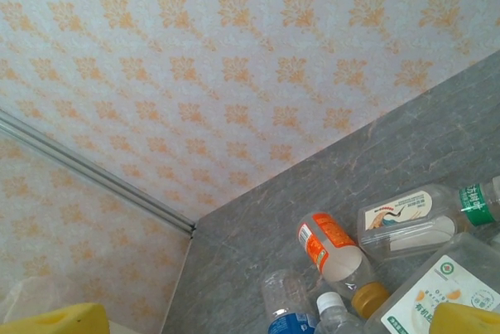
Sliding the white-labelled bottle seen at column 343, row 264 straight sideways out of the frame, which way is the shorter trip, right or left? Right.
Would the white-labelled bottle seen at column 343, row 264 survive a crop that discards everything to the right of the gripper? No.
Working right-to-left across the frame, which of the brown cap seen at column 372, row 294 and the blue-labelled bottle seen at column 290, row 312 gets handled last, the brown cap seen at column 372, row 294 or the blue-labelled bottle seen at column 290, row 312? The blue-labelled bottle.
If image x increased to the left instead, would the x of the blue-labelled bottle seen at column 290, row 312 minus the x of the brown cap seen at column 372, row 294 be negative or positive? Positive.
